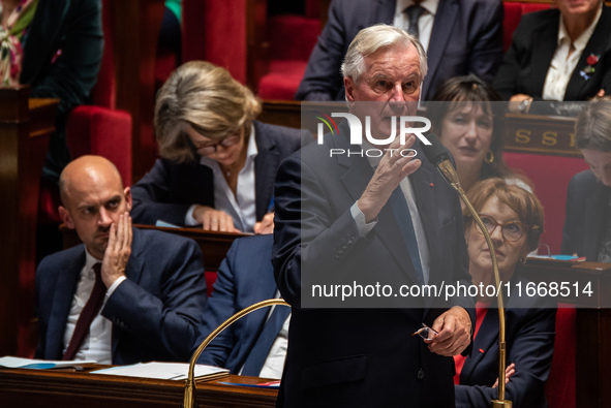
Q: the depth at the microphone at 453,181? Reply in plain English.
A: Roughly 3.13 m from the viewpoint.
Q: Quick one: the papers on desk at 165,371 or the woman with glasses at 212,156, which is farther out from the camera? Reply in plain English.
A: The woman with glasses is the more distant one.
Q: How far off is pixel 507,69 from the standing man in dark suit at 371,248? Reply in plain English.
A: Straight line: 2.24 m.
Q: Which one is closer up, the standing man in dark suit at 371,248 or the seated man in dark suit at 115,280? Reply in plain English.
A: The standing man in dark suit.
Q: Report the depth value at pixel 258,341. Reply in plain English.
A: Roughly 4.25 m from the viewpoint.
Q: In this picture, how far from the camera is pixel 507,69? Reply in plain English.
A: Somewhere near 5.20 m.
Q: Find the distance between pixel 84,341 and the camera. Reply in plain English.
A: That's 4.48 m.
